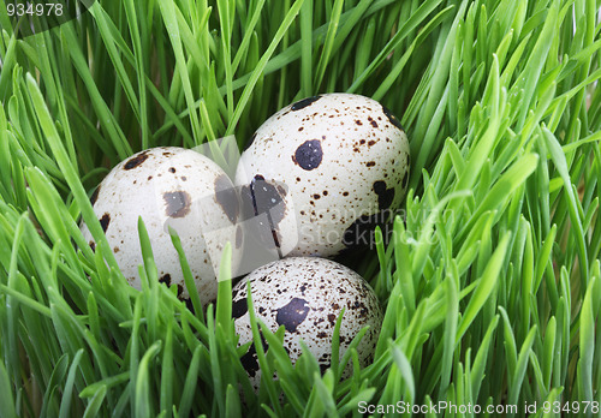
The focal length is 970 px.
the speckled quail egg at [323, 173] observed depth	16.0 centimetres
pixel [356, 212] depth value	16.2 centimetres
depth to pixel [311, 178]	16.0 centimetres
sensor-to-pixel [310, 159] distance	16.0 centimetres
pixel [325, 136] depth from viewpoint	16.1 centimetres
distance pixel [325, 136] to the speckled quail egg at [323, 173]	0.6 centimetres
